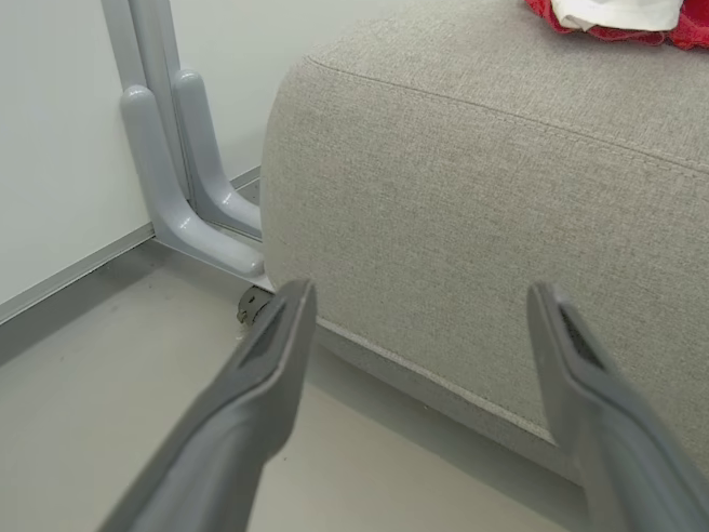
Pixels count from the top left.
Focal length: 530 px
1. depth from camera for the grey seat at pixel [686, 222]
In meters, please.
roughly 0.268 meters
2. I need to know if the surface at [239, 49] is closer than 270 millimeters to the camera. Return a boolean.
false
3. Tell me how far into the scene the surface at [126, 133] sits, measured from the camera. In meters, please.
roughly 0.587 meters
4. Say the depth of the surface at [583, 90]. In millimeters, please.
roughly 311 millimeters
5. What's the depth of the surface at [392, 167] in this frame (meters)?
roughly 0.354 meters
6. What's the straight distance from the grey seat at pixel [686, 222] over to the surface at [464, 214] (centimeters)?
roughly 12.6 centimeters
